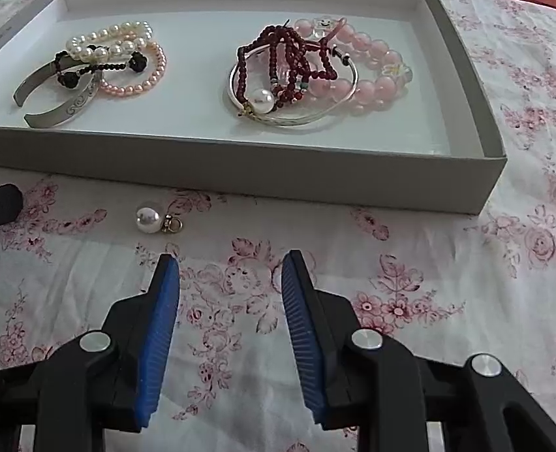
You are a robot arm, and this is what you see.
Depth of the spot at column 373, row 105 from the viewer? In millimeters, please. 209 mm
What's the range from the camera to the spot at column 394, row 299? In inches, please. 5.8 in
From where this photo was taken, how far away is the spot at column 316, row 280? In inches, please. 6.0 in
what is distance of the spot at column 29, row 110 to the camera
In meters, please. 0.217 m
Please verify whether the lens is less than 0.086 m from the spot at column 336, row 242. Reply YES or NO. NO
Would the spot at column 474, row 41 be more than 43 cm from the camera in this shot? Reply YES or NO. NO
